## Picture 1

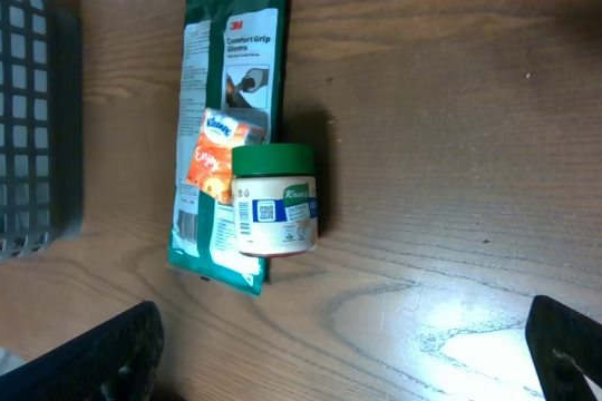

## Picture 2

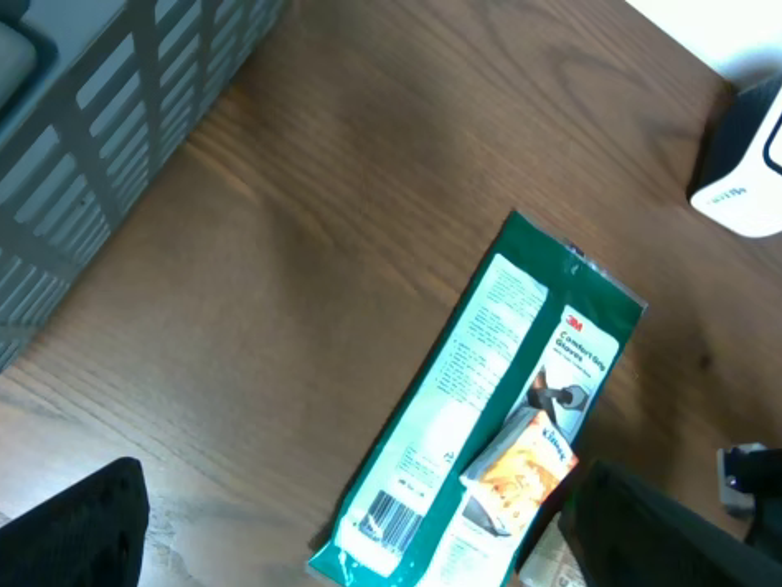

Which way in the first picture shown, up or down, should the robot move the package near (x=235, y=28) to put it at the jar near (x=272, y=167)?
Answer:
Down
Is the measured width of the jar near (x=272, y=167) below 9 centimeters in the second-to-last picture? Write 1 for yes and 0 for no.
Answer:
1
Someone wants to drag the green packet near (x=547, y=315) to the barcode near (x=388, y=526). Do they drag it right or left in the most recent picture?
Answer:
Left
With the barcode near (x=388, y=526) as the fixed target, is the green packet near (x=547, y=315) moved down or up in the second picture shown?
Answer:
Down
